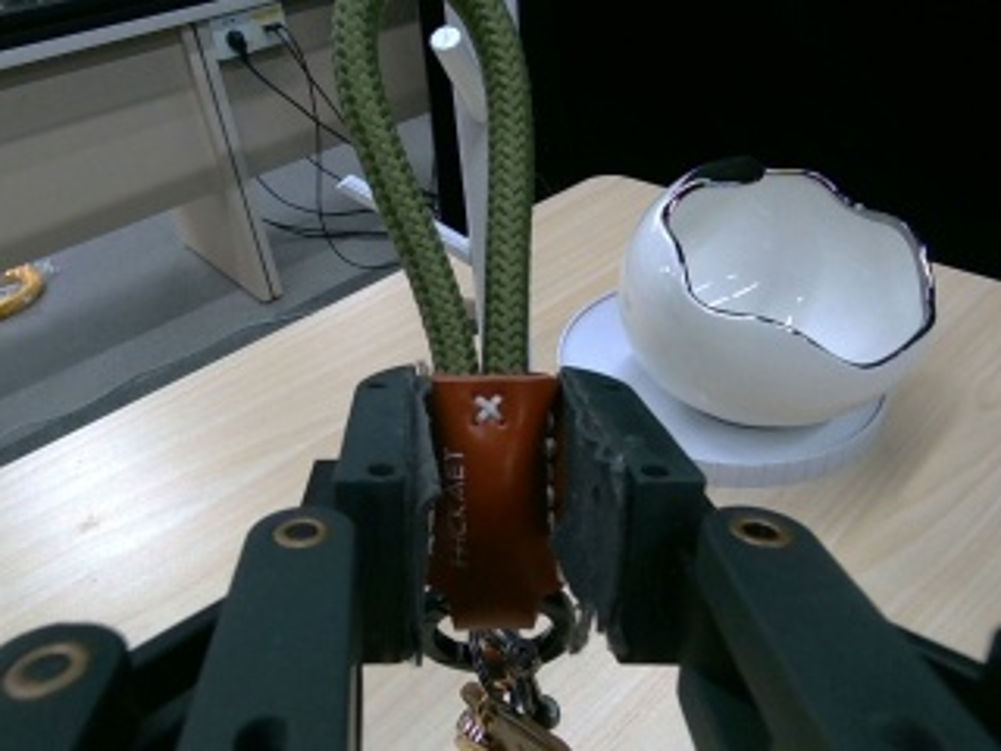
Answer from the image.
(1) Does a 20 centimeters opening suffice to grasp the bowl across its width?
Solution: yes
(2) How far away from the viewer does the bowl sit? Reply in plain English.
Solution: I'd estimate 34.4 centimeters.
